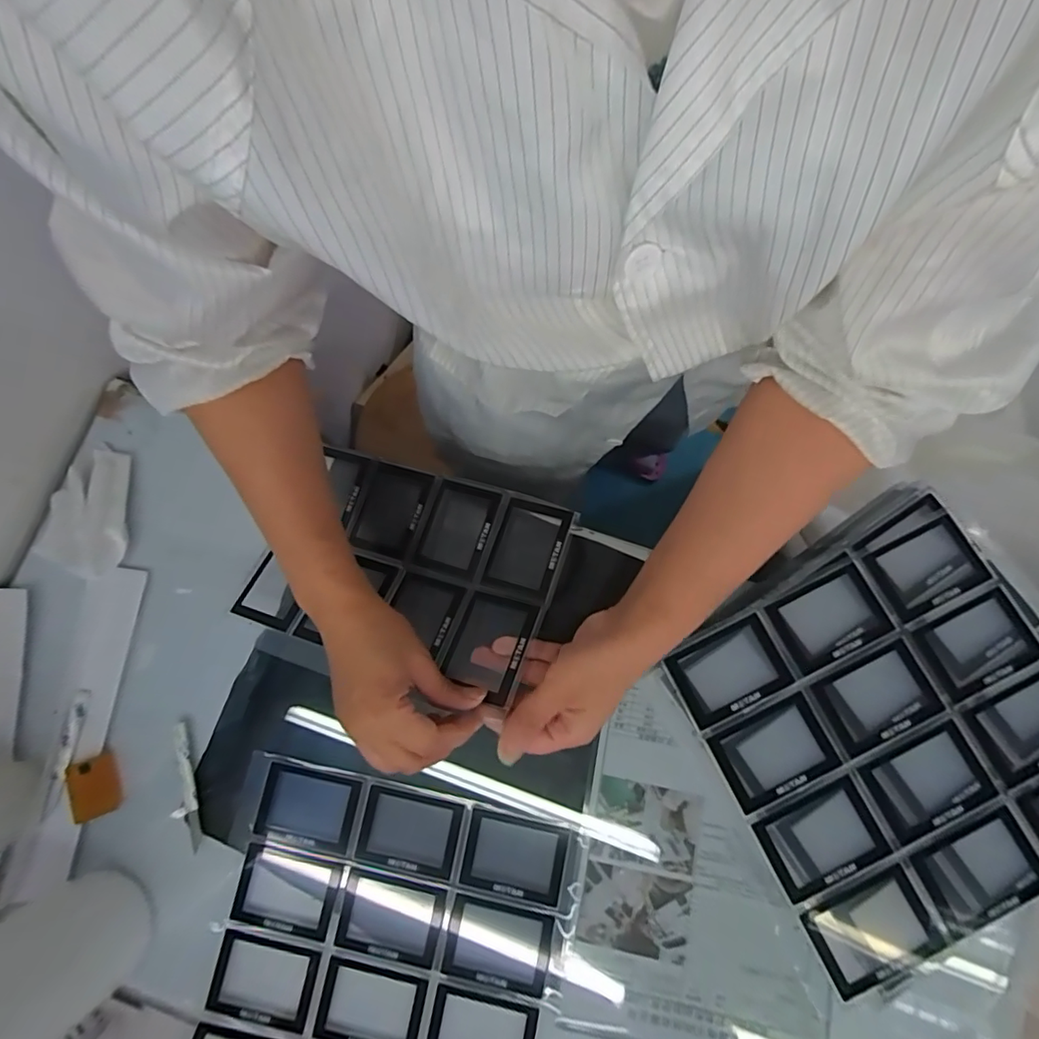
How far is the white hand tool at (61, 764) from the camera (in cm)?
46.8
